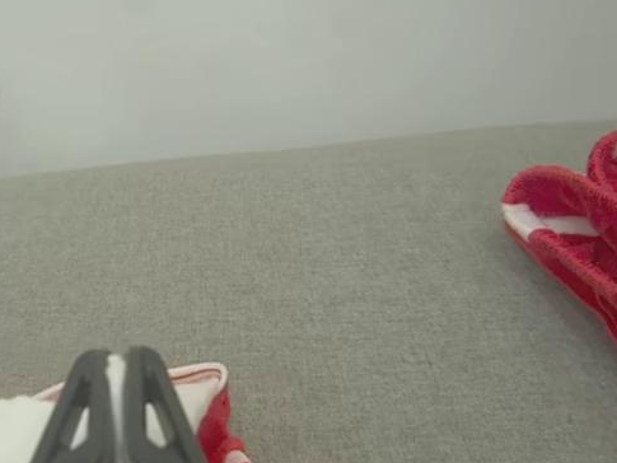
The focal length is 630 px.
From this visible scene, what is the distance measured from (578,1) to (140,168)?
341 millimetres

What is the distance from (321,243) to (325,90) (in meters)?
0.259

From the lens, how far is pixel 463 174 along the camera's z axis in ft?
1.199

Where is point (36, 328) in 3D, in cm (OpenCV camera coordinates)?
(-11.4, 3.9, 24.6)

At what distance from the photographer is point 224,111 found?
53.4 centimetres

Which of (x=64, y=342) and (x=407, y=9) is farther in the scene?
(x=407, y=9)

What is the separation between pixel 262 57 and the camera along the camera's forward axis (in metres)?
0.519

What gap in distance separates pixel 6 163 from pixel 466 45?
14.94 inches

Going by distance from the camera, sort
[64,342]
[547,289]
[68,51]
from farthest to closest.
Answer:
[68,51] → [547,289] → [64,342]

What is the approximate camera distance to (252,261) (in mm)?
292

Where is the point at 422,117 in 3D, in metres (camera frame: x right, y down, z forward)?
(0.085, -0.088, 0.561)

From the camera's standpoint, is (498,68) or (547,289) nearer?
(547,289)

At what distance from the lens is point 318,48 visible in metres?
0.521

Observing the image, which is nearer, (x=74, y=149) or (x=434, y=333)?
(x=434, y=333)

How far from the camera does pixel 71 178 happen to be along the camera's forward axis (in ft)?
1.236

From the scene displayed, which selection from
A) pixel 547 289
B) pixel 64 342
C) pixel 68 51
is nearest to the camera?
pixel 64 342

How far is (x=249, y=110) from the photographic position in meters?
0.538

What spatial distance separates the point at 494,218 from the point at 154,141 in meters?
0.309

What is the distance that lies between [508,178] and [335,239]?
0.108 m

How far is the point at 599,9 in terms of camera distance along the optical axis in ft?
1.765

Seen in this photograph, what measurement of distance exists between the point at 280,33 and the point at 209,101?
72mm

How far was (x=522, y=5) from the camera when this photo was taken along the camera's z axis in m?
0.529

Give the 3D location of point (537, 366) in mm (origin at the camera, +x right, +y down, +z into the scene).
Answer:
(80, 49, 245)
